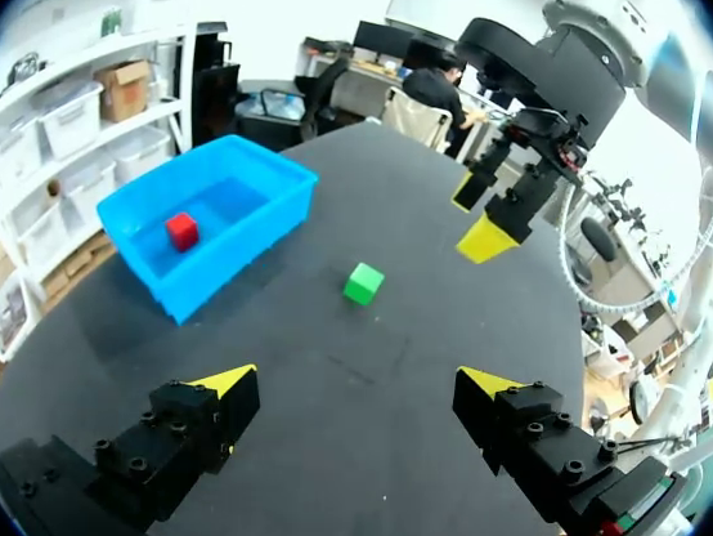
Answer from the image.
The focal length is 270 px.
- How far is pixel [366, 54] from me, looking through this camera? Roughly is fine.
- 242 centimeters
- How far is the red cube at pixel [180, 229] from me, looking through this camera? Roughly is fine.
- 25 centimeters
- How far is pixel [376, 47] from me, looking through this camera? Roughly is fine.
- 218 centimeters
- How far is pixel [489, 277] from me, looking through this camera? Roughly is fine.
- 40 centimeters
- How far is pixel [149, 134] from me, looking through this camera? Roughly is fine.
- 102 centimeters
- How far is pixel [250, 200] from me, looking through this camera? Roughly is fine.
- 36 centimeters
